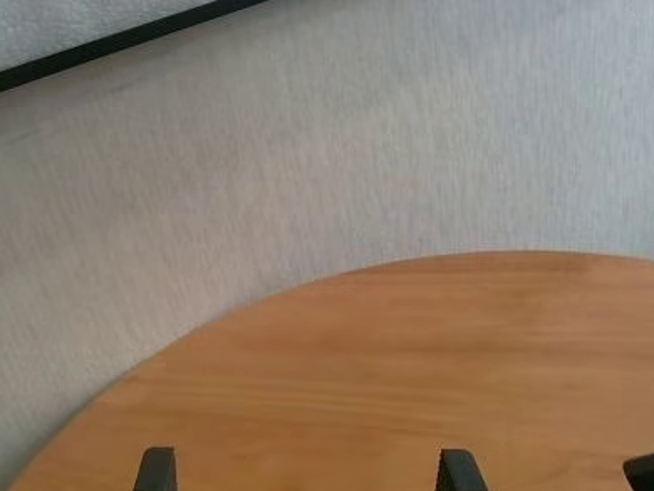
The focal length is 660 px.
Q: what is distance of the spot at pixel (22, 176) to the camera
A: Approximately 44.0 cm
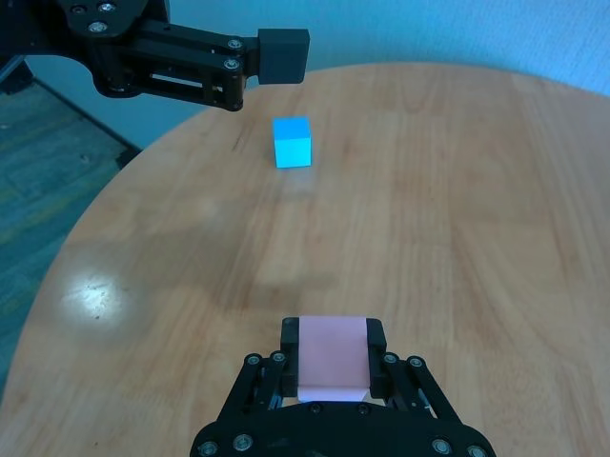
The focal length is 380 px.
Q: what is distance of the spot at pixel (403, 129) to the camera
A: Approximately 36.4 cm
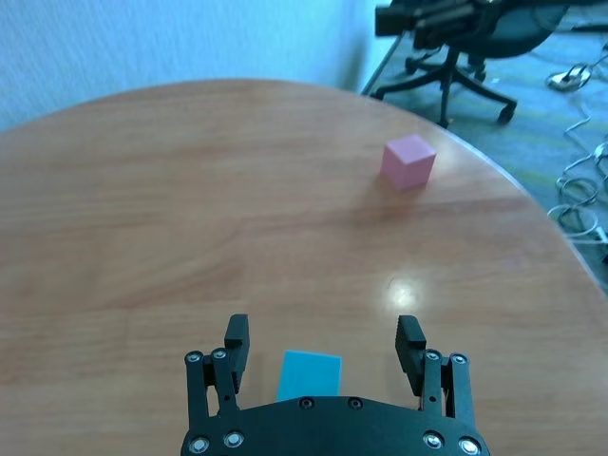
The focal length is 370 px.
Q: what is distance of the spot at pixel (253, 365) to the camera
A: Approximately 22.2 cm
